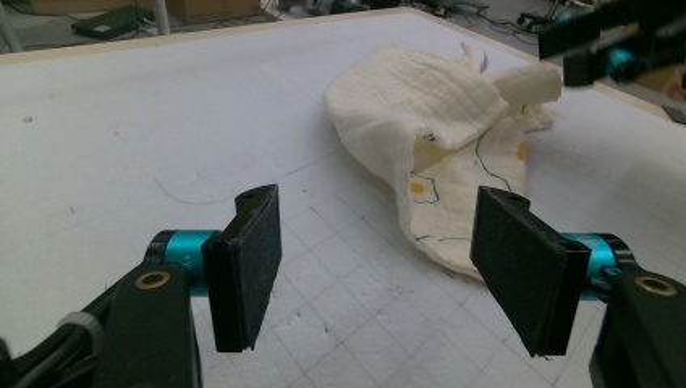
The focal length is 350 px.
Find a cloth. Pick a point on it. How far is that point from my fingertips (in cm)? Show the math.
Where the fingertips would meet: pixel (373, 217), depth ≈ 11.4 cm
Cloth: pixel (432, 118), depth ≈ 24.8 cm
Forward = object depth - fingertip depth = 24.8 - 11.4 = 13.4 cm
Right of the fingertips ≈ 5.3 cm
Down from the fingertips ≈ -6.1 cm
Straight-line distance = √(forward² + right² + down²) = √(13.4² + 5.3² + (-6.1)²) = 15.6 cm
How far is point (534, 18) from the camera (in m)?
3.07
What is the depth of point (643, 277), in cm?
6.3
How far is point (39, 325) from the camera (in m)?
0.14
